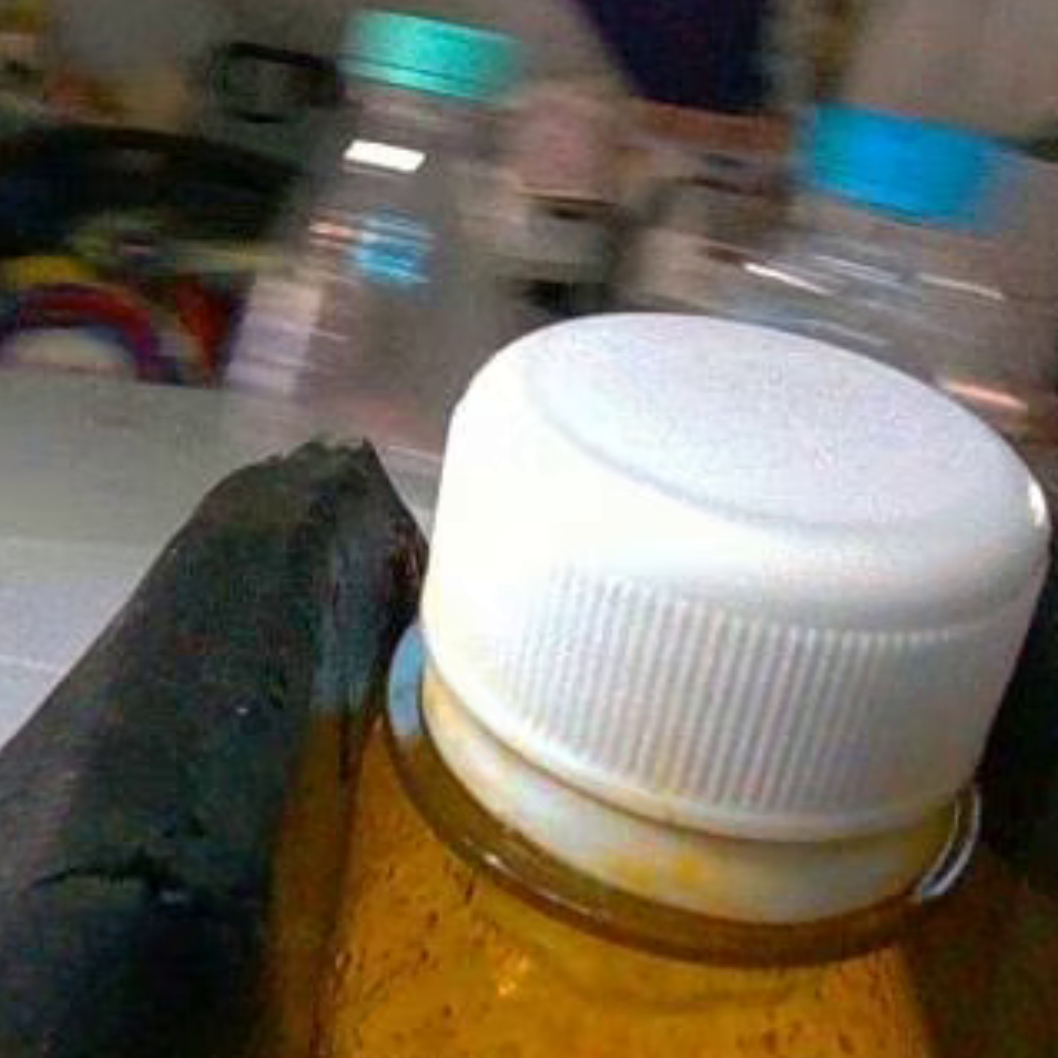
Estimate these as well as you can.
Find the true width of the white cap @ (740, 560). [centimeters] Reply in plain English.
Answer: The white cap @ (740, 560) measures 2.8 centimeters across.
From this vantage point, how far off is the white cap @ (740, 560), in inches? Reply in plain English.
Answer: The camera is separated from the white cap @ (740, 560) by 2.3 inches.
